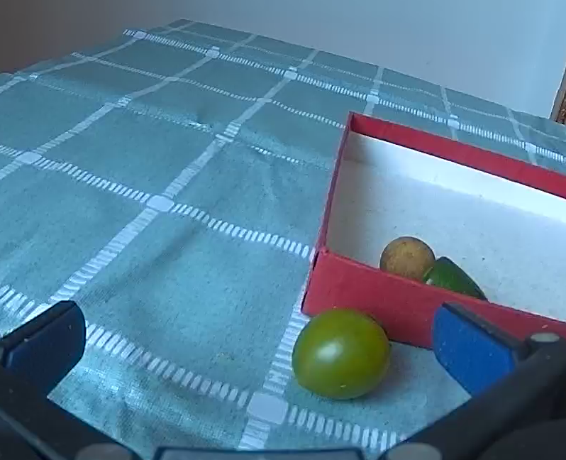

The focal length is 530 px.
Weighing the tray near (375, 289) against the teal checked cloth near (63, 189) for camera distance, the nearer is the tray.
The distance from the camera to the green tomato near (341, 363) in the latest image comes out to 17.6 centimeters.
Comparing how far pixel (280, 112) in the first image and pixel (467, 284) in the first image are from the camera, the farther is pixel (280, 112) in the first image.
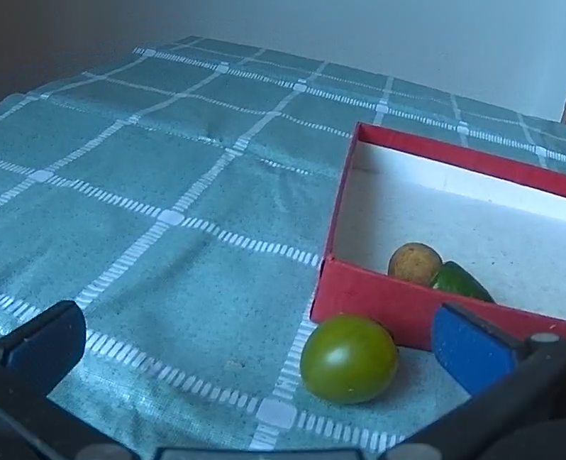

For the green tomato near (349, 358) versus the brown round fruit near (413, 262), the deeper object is the brown round fruit.
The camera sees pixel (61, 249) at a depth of 23.8 centimeters.
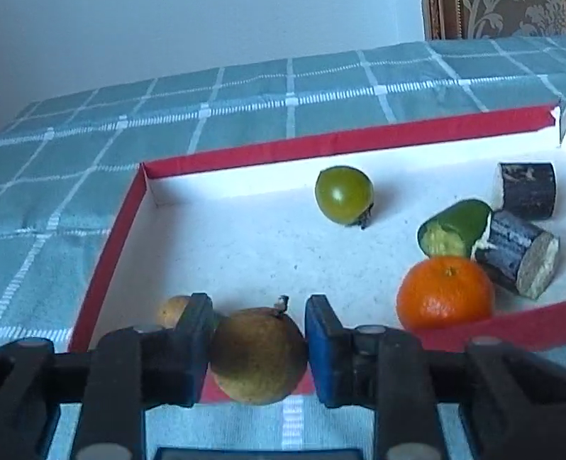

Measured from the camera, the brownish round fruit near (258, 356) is 13.2 centimeters away.
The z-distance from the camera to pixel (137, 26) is 80.0 centimeters.
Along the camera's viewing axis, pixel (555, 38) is 62.5 centimeters out.
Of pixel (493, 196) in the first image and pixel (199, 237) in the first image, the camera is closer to pixel (199, 237) in the first image.
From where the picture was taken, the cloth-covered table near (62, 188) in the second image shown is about 28.9 centimeters away.
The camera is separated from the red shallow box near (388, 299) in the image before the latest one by 20.9 centimeters.
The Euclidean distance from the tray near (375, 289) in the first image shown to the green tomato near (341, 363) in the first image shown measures 4.2 centimeters.
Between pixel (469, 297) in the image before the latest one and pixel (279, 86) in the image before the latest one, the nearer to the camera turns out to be pixel (469, 297) in the image before the latest one.
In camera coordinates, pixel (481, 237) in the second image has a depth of 31.7 centimeters.
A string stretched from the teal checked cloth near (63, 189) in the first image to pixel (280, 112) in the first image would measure 22.0 centimeters.
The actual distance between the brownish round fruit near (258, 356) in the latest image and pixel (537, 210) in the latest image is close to 21.7 centimeters.
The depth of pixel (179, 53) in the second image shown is 59.1 centimeters.
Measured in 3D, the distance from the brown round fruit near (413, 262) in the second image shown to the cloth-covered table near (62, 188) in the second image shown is 19.8 centimeters.
